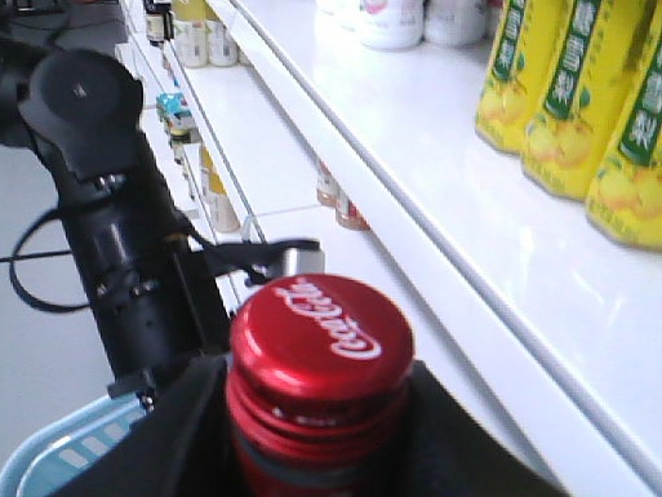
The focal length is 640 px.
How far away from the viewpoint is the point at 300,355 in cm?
8.2

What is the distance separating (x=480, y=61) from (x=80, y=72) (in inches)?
15.83

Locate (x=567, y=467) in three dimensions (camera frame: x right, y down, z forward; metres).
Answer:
(0.092, 0.085, 0.253)

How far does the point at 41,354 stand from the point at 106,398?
1186 mm

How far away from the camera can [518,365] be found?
279 mm

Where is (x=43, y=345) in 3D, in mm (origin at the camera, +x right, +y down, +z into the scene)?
(-686, 231, 1504)

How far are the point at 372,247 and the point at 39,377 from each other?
104.7cm

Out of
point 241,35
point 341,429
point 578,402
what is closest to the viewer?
point 341,429

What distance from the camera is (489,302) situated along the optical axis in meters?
0.315

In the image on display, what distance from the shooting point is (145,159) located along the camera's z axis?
32.4 cm

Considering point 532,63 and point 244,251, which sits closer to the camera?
point 244,251

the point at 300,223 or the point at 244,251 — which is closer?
the point at 244,251

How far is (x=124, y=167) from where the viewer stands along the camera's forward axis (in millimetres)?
313

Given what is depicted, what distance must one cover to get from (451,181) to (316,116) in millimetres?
144

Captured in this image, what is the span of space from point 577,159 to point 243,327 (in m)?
0.311

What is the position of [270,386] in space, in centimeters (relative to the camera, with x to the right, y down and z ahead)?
(-0.8, 1.7, 7.9)

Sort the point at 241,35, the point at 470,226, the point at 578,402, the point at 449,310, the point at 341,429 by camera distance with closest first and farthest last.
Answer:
the point at 341,429 → the point at 578,402 → the point at 449,310 → the point at 470,226 → the point at 241,35

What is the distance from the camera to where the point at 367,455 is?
0.270 feet

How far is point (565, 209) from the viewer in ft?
1.258

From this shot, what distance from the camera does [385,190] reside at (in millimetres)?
399

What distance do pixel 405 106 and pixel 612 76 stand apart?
0.200 meters

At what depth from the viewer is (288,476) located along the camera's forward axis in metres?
0.077

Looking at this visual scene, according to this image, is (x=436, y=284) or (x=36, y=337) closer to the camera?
(x=436, y=284)
